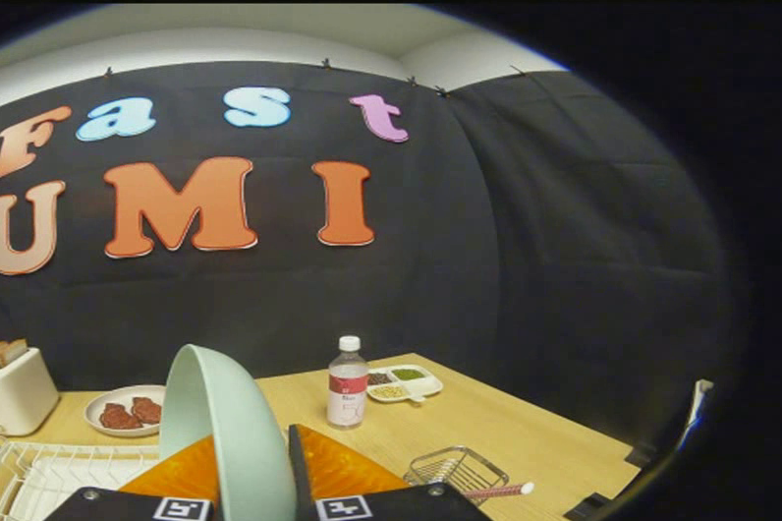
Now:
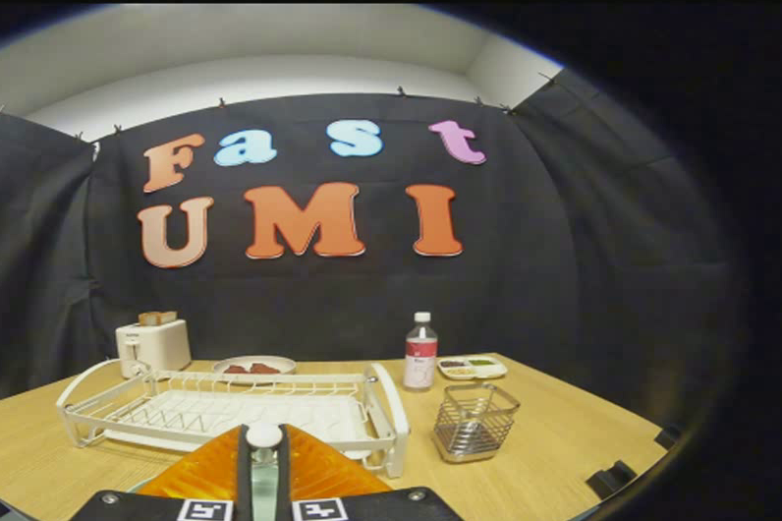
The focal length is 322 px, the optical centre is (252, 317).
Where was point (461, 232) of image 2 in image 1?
[373, 218]
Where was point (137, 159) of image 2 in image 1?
out of view
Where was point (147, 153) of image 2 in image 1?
[3, 133]
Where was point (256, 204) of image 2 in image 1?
[119, 187]
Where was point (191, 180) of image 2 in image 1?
[43, 161]
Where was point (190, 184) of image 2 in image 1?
[41, 166]
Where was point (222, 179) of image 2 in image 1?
[81, 157]
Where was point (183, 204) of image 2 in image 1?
[29, 192]
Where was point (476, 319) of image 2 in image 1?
[389, 319]
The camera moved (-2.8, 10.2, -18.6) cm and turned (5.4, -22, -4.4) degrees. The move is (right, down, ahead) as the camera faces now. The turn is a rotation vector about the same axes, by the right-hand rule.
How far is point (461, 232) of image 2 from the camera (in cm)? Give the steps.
In image 1: (373, 218)
Lens distortion: too large to triangulate
Estimated depth ≈ 78.2 cm
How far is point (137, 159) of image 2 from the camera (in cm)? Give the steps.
In image 1: out of view, so can't triangulate
Estimated depth ≈ 106.0 cm
